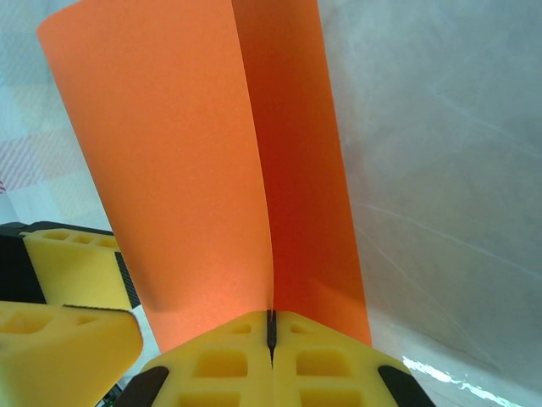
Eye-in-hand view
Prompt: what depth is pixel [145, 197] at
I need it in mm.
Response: 100

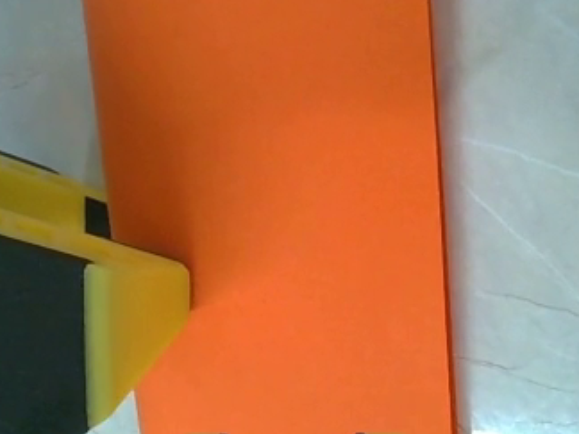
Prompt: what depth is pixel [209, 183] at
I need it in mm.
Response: 170

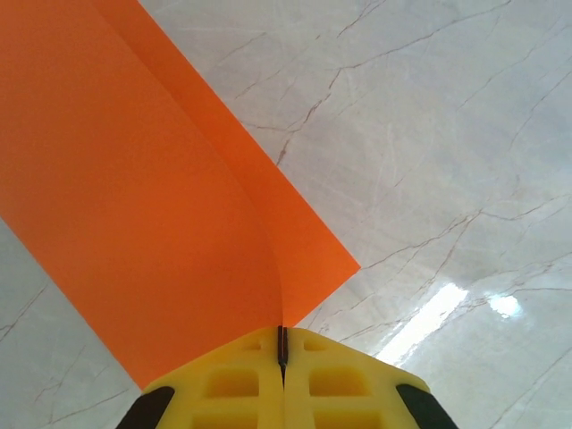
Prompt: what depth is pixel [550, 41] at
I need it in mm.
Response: 159

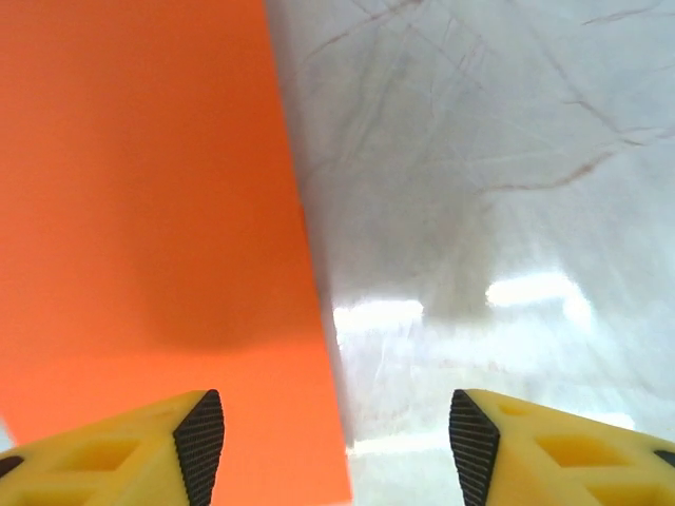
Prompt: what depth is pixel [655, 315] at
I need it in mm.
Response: 107

